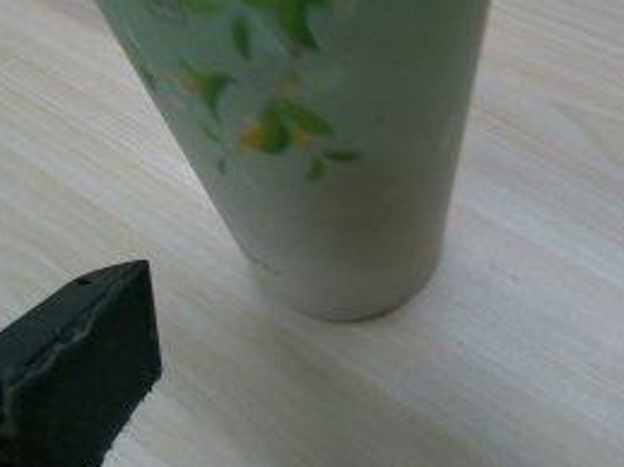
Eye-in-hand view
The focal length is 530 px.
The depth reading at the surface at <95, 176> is 24.2 centimetres.
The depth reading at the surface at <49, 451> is 6.6 centimetres.
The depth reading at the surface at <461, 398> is 18.0 centimetres.
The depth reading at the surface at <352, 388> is 18.6 centimetres.
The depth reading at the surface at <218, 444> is 18.4 centimetres.
